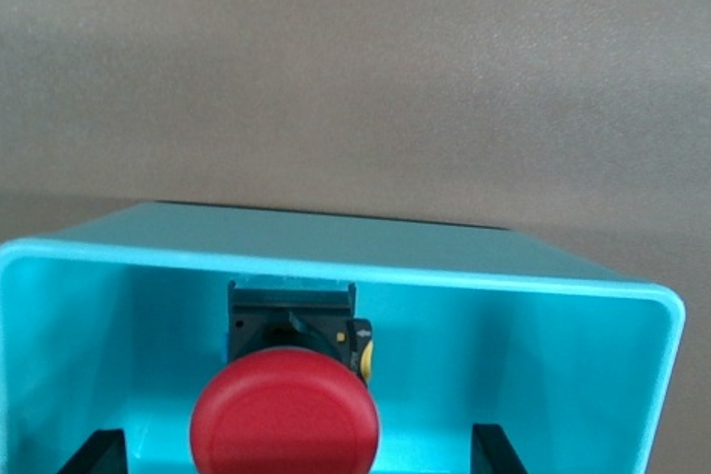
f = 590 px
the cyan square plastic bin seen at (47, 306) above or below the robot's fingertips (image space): above
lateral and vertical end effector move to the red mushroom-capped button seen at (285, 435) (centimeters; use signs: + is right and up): 0.0, 2.3
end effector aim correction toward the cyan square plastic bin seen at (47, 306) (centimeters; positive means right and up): -5.7, 4.5
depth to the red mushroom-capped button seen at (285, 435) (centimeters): 11.6
